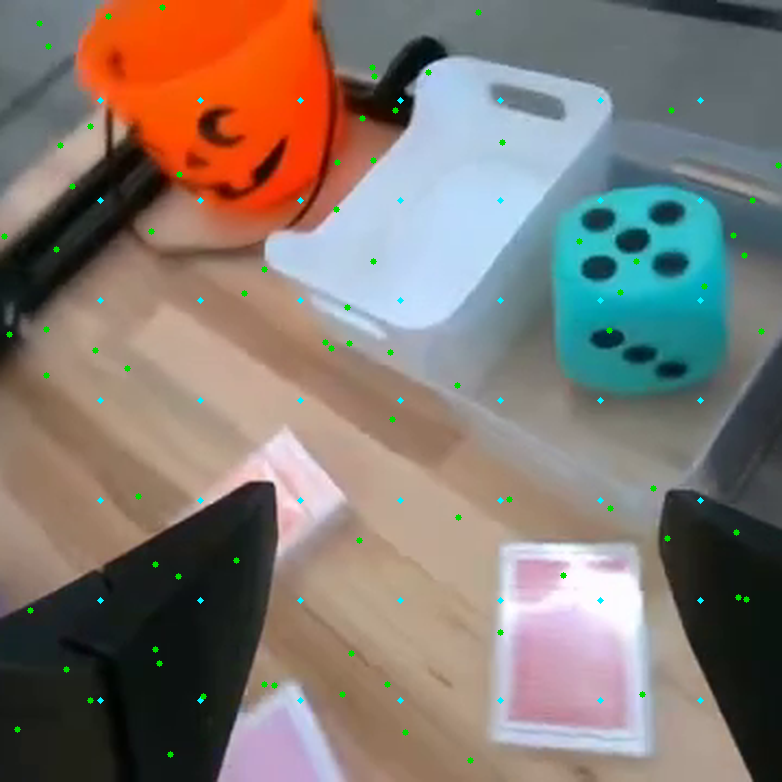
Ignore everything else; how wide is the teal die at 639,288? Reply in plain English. A gripper closing on the teal die at 639,288 needs an opening of about 0.080 m.
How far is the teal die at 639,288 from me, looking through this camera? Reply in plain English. In camera coordinates, the teal die at 639,288 has a depth of 0.325 m.
